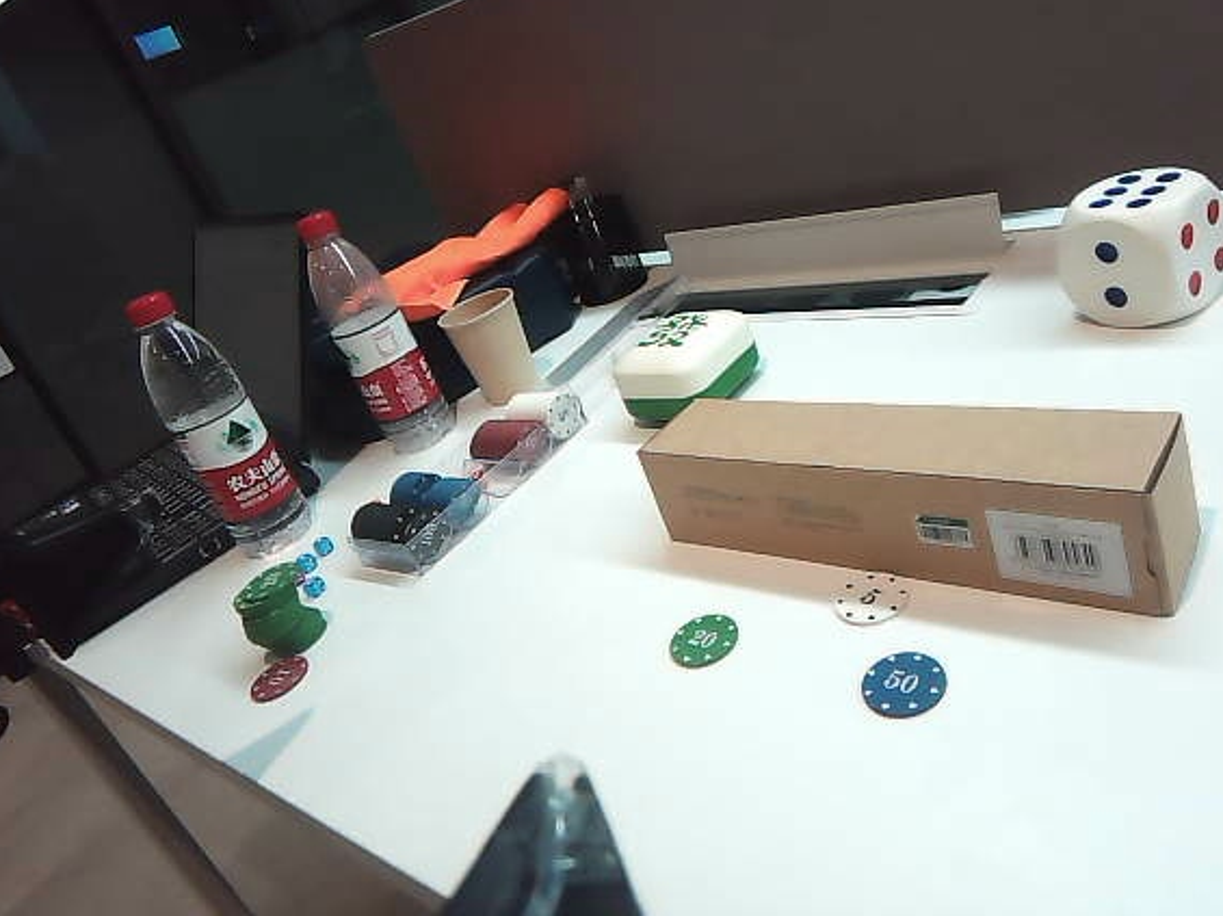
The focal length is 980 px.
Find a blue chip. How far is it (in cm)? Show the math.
Pixel: (905, 683)
Edges: (864, 698), (942, 672)
Apparent size = √((942 − 864)² + (698 − 672)²) = 82 px
Real size ≈ 3.7 cm
Depth = focal length × real size / apparent size = 980 × 3.7 / 82 = 44.2 cm
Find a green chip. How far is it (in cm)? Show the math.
Pixel: (704, 639)
Edges: (672, 653), (737, 627)
Apparent size = √((737 − 672)² + (653 − 627)²) = 70 px
Real size ≈ 3.7 cm
Depth = focal length × real size / apparent size = 980 × 3.7 / 70 = 51.8 cm
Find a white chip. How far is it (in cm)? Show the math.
Pixel: (871, 596)
Edges: (832, 599), (908, 599)
Apparent size = 908 − 832 = 76 px
Real size ≈ 3.9 cm
Depth = focal length × real size / apparent size = 980 × 3.9 / 76 = 50.3 cm
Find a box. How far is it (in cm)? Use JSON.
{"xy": [1068, 505], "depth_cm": 43.4}
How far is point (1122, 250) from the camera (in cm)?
62.8
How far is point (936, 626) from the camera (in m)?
0.48
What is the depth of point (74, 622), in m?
0.47
